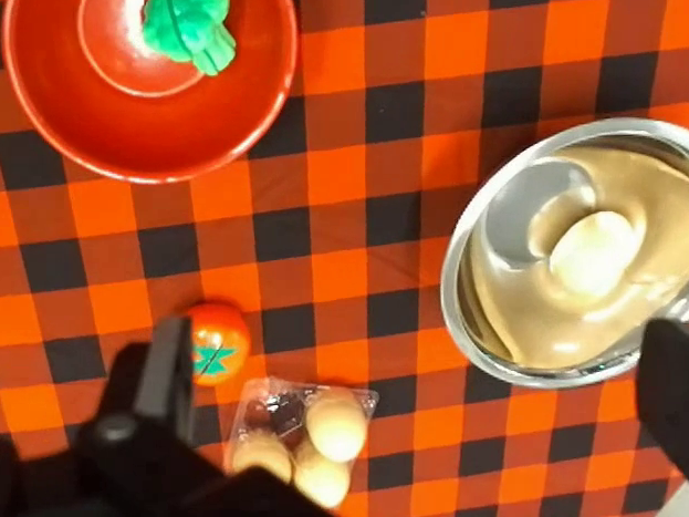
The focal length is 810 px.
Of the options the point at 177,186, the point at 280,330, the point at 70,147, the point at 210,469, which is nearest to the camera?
the point at 210,469

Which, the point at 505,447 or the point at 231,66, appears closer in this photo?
the point at 231,66

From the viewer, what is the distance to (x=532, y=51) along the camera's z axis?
0.558m

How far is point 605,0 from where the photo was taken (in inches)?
21.75

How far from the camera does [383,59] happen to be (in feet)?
1.765

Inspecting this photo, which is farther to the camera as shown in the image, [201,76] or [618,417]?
[618,417]

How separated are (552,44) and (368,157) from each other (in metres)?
0.142

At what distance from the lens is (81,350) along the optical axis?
1.950ft

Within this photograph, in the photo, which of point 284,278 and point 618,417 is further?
point 618,417

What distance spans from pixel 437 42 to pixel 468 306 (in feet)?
0.596

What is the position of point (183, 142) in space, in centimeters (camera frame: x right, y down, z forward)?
(-10.1, -7.3, 50.0)

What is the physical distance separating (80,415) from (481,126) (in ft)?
1.227

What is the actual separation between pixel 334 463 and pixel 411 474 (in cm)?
12.0

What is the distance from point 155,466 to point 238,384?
533mm

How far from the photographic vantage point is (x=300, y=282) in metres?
0.605

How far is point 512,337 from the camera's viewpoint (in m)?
0.616

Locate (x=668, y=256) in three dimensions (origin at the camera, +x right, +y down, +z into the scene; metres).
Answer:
(0.228, -0.002, 0.605)

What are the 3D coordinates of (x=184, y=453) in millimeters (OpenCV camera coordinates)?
(-22, 27, 109)

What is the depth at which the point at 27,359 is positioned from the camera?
23.14 inches

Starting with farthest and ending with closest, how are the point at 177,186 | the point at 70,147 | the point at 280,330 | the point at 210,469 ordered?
the point at 280,330 → the point at 177,186 → the point at 70,147 → the point at 210,469

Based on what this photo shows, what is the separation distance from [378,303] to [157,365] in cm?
49.9

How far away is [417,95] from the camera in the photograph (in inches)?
21.84

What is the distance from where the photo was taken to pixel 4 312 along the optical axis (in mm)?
567
